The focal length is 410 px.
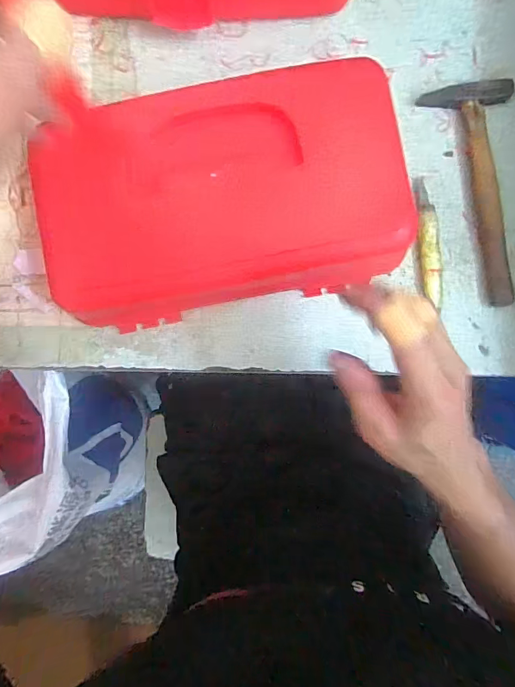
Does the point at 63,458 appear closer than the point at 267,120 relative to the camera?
No

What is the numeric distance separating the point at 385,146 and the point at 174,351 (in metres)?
0.281

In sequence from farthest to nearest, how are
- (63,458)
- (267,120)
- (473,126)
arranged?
(63,458), (473,126), (267,120)

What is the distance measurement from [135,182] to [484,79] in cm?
37.5

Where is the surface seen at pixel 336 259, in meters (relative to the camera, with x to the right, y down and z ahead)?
(0.074, -0.078, 0.380)

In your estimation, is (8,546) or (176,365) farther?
(8,546)

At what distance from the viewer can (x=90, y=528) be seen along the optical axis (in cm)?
115.6

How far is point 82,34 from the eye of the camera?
435 mm

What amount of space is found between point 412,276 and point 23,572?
48.24 inches

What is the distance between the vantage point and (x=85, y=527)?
1.153 meters

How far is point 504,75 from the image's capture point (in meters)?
0.423

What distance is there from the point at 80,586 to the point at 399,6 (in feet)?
4.562

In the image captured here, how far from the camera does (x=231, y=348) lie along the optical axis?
43.7 centimetres

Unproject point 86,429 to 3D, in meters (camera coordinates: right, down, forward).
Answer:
(-0.334, 0.167, 0.798)

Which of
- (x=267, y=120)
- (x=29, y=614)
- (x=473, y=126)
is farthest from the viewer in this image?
(x=29, y=614)

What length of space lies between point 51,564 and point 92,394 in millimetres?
626

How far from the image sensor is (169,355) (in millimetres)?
440

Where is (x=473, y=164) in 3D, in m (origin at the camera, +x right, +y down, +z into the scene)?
(0.223, -0.185, 0.423)

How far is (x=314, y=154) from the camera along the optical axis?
35.5cm

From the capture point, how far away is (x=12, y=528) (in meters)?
0.534

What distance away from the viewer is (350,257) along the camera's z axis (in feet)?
1.234

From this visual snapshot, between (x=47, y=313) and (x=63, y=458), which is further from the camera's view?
(x=63, y=458)

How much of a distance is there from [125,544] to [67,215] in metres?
1.061
